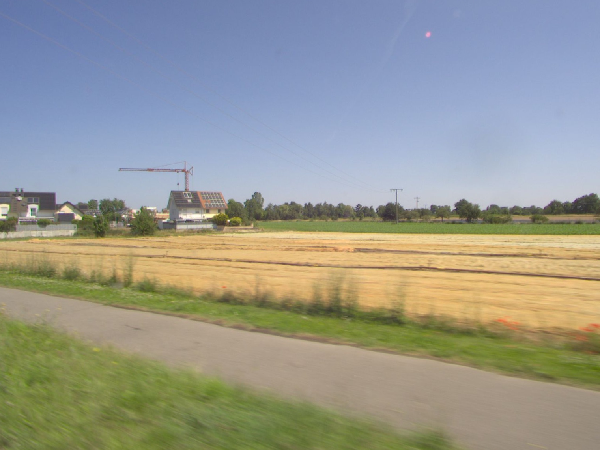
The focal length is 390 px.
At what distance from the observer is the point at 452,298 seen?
417 inches

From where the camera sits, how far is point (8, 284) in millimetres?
13478

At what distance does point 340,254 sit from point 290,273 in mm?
10484

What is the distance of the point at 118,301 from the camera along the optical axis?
10.1 m

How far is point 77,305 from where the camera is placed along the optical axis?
32.3 ft

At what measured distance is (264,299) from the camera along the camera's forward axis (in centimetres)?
927

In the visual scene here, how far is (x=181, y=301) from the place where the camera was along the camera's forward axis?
963 cm

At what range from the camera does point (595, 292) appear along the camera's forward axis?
10869mm

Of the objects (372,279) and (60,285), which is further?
(372,279)

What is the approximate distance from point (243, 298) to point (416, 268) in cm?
1067

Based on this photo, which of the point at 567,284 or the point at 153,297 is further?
the point at 567,284

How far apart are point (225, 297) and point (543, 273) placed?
12513 mm

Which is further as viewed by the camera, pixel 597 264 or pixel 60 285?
pixel 597 264

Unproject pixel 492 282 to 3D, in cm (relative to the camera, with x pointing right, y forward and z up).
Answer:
(678, 1335, -194)

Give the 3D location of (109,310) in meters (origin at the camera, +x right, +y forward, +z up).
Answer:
(-4.42, 9.16, -1.91)

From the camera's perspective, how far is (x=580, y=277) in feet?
46.5

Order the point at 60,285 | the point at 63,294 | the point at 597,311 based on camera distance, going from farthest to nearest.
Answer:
the point at 60,285 → the point at 63,294 → the point at 597,311

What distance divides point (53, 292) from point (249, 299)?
648 cm

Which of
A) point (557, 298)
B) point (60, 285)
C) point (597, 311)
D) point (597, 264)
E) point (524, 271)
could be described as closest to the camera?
point (597, 311)

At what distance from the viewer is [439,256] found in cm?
2414

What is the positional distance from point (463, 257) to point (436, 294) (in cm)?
1293

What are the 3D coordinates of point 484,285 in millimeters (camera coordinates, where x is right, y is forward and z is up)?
(6019, 12403, -1892)

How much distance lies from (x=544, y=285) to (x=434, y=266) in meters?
5.82
